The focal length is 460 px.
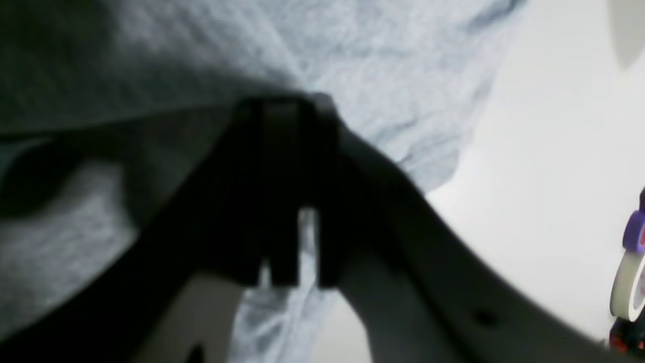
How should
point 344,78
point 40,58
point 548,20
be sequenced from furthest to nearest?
point 548,20 > point 344,78 > point 40,58

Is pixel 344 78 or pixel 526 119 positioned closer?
pixel 344 78

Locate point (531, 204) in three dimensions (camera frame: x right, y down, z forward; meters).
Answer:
(0.167, 0.018, 0.375)

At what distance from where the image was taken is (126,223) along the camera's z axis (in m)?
0.125

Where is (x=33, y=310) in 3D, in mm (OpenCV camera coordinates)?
(-74, 33, 114)

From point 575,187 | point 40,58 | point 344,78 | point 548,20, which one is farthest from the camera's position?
point 575,187

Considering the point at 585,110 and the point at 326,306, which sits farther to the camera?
the point at 585,110

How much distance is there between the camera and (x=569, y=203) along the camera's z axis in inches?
17.14

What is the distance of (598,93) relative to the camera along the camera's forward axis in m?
0.422

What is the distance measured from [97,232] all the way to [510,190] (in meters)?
0.296

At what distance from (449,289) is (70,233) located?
0.098 meters

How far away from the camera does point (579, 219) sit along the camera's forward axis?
1.525 ft

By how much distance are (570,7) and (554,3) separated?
1.32 inches

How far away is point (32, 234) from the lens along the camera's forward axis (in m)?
0.110

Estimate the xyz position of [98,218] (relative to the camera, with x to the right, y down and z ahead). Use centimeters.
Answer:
(-6.1, 1.0, 12.1)

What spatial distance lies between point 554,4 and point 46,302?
343mm

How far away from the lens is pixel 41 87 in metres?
0.103

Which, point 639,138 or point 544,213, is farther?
point 639,138

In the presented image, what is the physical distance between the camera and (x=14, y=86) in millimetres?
100

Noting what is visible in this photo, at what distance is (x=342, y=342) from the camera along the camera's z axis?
0.812 ft

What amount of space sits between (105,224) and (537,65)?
0.993 ft

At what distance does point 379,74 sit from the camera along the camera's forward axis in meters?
0.195

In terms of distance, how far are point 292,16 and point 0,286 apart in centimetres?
12.1
